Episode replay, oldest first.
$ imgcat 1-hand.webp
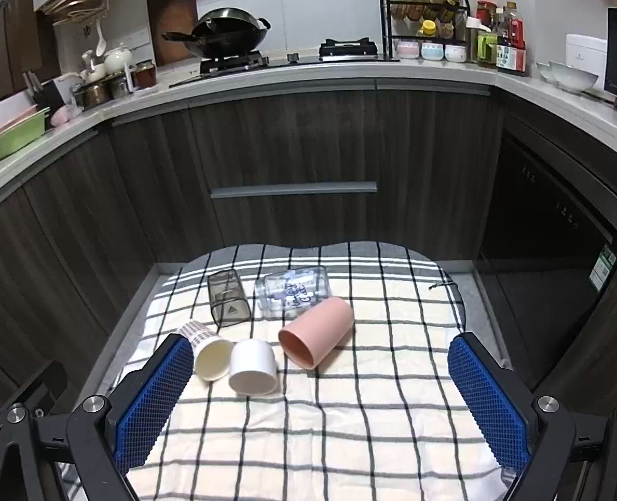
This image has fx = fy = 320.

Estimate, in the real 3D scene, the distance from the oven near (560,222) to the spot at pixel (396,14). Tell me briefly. Somewhere around 1.029 m.
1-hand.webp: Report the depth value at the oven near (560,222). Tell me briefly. Approximately 0.552 m.
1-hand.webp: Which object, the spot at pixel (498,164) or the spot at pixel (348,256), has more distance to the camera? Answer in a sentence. The spot at pixel (498,164) is further away.
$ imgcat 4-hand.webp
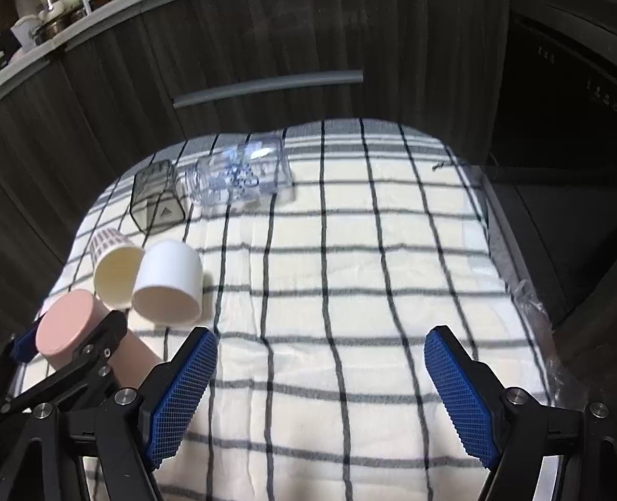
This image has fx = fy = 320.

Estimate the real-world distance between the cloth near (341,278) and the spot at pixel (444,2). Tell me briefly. Approximately 0.778 m.
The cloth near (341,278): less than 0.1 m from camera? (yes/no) No
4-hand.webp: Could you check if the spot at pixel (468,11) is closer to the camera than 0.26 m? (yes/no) No
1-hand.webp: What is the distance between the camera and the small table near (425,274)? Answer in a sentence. I'd estimate 0.591 m.
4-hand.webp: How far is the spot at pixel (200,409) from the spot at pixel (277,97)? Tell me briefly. Around 0.854 m.
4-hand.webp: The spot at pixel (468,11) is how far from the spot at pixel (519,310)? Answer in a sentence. It's about 0.786 m.
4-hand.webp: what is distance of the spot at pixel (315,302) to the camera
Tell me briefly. 0.292 m, roughly.
